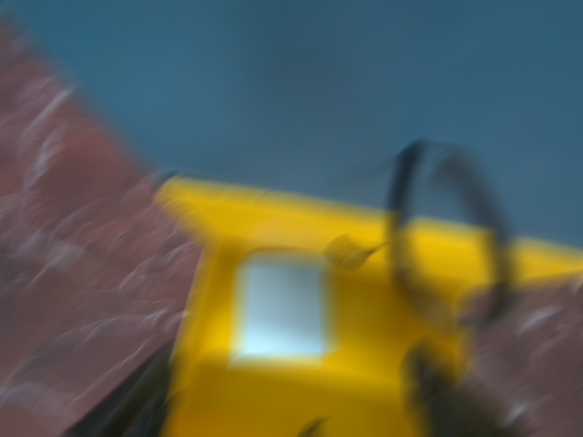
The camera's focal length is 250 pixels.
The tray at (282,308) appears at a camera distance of 211 millimeters.
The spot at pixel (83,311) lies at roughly 220 millimeters from the camera.
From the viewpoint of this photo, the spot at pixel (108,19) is 47 millimeters away.
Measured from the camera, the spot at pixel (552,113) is 47 millimeters away.
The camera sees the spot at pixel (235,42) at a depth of 47 millimeters.
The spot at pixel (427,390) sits 83 millimeters from the camera.
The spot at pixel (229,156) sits 80 millimeters from the camera.
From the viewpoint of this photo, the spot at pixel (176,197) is 109 millimeters away.
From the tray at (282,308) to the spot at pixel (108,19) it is 199 millimeters.
